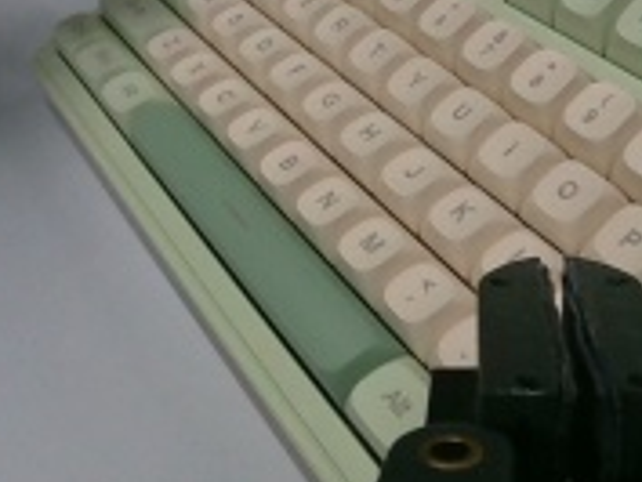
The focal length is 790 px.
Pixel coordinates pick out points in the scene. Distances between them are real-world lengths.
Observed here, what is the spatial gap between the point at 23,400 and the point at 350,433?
0.11 metres

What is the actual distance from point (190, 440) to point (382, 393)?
65mm

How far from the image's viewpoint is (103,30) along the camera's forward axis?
0.28m

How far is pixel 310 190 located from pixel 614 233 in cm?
7.5

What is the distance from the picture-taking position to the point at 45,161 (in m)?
0.29

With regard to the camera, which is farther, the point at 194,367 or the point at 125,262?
the point at 125,262

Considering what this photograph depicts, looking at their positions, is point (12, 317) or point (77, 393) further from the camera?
point (12, 317)

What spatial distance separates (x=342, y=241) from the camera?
17.9cm

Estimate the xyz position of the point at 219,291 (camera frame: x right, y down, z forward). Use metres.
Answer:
(-0.023, 0.012, 0.194)

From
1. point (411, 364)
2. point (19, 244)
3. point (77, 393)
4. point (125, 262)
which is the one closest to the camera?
point (411, 364)

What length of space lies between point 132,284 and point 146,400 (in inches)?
1.62

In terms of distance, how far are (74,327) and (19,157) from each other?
0.09 meters

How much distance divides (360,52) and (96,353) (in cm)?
10.9

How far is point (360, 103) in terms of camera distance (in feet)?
0.68

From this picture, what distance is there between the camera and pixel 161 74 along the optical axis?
9.94 inches

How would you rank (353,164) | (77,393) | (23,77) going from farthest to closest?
(23,77) > (77,393) > (353,164)

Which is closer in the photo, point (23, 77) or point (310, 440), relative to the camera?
point (310, 440)

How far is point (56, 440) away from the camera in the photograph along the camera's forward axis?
216 mm

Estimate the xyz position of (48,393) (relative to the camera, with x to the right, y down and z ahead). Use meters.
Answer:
(-0.070, 0.041, 0.227)

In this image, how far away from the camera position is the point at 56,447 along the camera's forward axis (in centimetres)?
21.4

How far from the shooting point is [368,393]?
15.4 cm

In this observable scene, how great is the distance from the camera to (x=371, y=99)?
0.21 metres

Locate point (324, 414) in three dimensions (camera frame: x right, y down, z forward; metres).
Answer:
(0.001, 0.035, 0.161)
